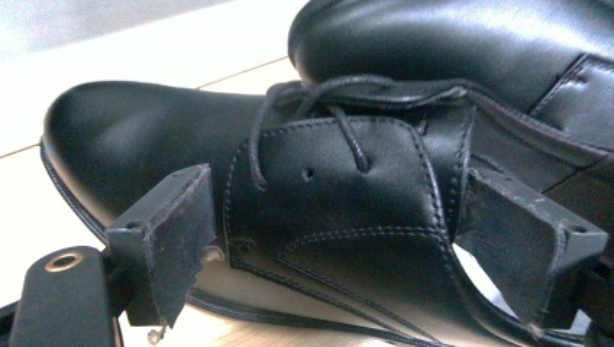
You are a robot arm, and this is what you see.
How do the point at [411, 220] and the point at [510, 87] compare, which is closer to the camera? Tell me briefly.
Closer: the point at [411, 220]

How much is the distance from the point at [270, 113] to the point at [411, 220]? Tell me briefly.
The distance is about 5.2 centimetres.

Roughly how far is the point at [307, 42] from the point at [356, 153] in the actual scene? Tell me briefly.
Around 11.5 centimetres.

